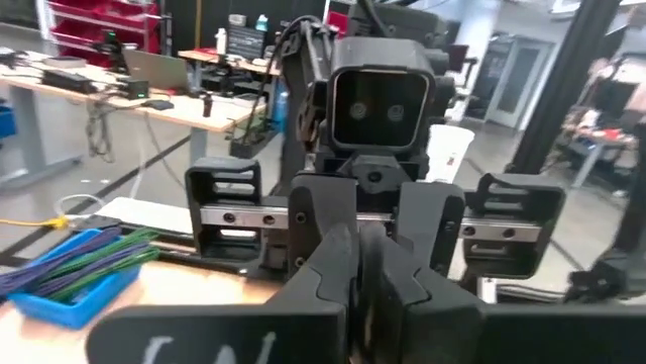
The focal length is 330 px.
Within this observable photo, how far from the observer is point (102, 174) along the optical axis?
2.50 metres

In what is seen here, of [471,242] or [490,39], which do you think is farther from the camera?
[490,39]

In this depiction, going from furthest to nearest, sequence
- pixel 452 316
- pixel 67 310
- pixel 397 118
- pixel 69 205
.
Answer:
pixel 69 205
pixel 67 310
pixel 397 118
pixel 452 316

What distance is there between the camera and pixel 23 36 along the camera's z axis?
4068 mm

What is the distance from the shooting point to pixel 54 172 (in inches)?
94.50

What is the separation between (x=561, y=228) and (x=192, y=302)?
3806 millimetres

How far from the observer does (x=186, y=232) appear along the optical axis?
66.3cm

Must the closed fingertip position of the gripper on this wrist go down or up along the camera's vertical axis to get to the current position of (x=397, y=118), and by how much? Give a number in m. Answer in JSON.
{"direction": "up", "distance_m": 0.052}

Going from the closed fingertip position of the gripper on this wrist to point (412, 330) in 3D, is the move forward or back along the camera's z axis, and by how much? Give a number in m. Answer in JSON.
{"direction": "back", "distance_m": 0.052}

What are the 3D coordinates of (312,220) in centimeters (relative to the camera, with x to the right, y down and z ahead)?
(-0.6, 1.6, 14.4)

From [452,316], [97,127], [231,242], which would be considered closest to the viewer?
[452,316]

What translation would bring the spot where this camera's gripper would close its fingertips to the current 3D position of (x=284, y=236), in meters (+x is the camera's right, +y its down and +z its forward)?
(-0.033, 0.009, 0.068)

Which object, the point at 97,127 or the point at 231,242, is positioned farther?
the point at 97,127

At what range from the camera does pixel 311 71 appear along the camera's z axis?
355mm

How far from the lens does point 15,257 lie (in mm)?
1605

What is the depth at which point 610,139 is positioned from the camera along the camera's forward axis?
14.044ft

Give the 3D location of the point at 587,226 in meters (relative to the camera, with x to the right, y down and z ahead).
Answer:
(2.780, 0.446, 3.429)

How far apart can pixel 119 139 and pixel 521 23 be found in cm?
525.0

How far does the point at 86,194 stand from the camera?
2225 mm

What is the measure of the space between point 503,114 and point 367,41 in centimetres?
548.5

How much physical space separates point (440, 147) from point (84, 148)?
126.92 inches

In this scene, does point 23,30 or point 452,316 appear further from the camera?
point 23,30

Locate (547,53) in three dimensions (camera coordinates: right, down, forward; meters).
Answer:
(3.112, -1.846, 4.539)

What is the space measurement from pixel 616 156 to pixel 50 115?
267.59 inches

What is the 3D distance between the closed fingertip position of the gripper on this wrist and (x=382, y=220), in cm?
5.4

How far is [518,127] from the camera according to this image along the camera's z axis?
497.9 centimetres

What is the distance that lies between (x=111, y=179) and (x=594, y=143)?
567.9 centimetres
